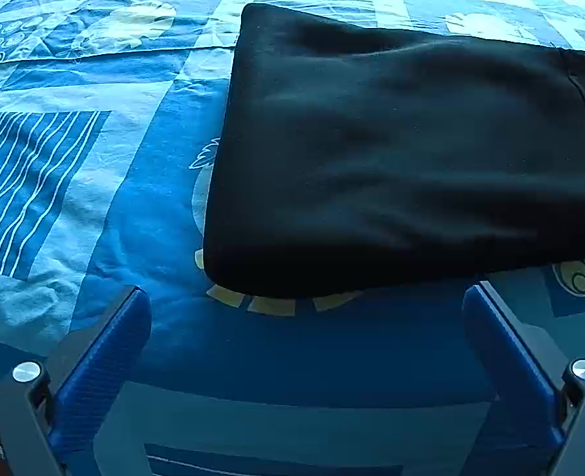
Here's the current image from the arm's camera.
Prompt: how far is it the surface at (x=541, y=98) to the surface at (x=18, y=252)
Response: approx. 365 millimetres

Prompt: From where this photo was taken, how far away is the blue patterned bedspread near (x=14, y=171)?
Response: approx. 259 millimetres

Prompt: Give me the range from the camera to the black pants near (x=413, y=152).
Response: approx. 202 millimetres

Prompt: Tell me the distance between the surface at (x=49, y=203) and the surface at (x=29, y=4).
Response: approx. 491 millimetres

